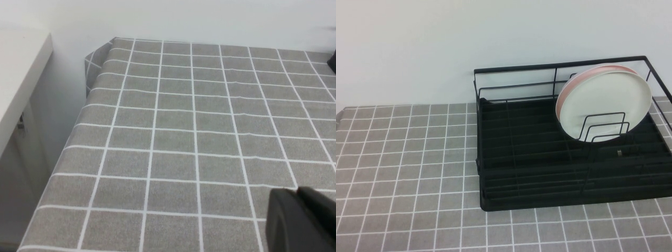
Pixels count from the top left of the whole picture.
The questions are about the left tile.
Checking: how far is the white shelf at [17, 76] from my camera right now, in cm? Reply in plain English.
The range from the camera to the white shelf at [17, 76] is 43.5 cm.
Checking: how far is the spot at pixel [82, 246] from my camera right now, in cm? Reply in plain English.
The range from the camera to the spot at pixel [82, 246] is 25.4 cm.
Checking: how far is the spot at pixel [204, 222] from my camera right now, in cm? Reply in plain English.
The range from the camera to the spot at pixel [204, 222] is 27.9 cm.
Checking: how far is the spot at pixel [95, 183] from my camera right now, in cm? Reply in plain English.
The range from the camera to the spot at pixel [95, 183] is 30.4 cm.
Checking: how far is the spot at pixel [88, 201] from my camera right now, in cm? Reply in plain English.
The range from the camera to the spot at pixel [88, 201] is 28.7 cm.
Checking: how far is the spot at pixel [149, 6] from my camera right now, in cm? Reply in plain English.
The range from the camera to the spot at pixel [149, 6] is 51.2 cm.
